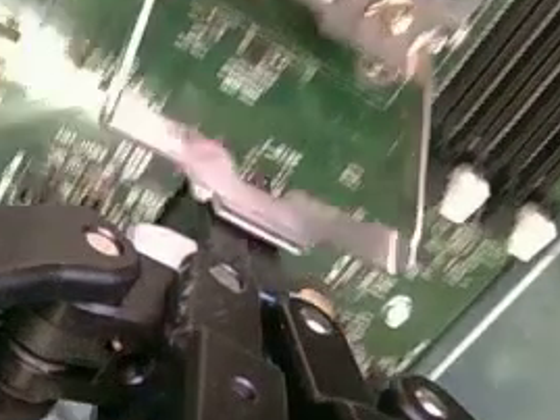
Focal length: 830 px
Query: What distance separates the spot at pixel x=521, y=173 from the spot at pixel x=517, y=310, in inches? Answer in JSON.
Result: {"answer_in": 1.4}
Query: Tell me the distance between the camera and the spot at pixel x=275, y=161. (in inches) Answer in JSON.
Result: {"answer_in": 8.0}
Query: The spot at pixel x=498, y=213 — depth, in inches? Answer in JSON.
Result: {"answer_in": 7.8}
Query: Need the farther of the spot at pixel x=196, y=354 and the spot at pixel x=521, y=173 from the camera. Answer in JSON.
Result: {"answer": "spot at pixel x=521, y=173"}
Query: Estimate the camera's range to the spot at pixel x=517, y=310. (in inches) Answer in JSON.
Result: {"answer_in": 8.7}
